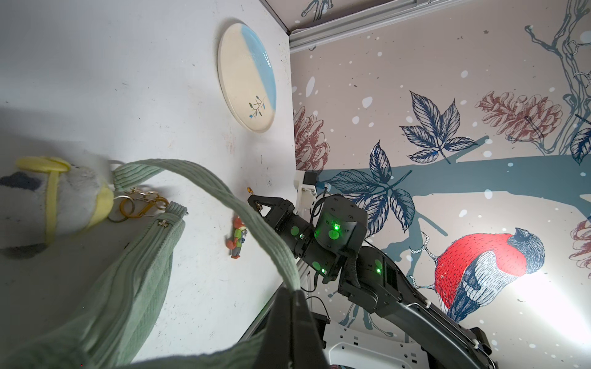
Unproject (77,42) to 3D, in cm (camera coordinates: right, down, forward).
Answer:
(-20.9, -12.6, 20.1)

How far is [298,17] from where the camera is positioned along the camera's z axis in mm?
677

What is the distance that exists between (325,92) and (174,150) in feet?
1.864

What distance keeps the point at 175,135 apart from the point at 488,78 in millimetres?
753

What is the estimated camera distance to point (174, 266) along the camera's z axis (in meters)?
0.291

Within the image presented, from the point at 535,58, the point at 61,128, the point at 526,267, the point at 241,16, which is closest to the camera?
the point at 61,128

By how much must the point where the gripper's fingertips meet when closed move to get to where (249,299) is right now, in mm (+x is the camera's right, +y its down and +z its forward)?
(-93, 193, 357)

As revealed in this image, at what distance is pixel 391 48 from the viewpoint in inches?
24.66

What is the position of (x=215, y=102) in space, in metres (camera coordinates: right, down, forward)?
(-0.136, -0.129, 0.369)

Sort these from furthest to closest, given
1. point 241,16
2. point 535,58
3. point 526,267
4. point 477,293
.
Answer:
point 477,293 > point 526,267 > point 535,58 > point 241,16

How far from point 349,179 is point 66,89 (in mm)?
673

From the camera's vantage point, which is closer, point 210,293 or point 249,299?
point 210,293

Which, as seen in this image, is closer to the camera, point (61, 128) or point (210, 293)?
point (61, 128)

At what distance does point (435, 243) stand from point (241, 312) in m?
0.591

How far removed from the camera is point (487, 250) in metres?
0.587

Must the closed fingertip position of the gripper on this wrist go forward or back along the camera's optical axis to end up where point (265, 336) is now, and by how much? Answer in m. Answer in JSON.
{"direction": "back", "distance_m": 0.028}

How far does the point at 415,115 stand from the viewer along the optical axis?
0.620 meters

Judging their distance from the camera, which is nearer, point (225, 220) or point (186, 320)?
point (186, 320)

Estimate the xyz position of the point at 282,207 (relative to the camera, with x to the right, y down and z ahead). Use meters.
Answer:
(-0.017, 0.043, 0.350)

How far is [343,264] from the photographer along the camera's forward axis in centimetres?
30.0

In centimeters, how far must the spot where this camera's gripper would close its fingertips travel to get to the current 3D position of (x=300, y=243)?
23.5

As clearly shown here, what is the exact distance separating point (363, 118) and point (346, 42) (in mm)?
237

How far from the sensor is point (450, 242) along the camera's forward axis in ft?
2.042

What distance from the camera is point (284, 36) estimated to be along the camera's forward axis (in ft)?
2.112

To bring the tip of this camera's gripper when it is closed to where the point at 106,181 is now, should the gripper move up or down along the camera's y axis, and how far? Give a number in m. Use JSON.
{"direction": "up", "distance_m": 0.049}

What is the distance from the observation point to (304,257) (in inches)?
12.41

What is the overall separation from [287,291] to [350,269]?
226mm
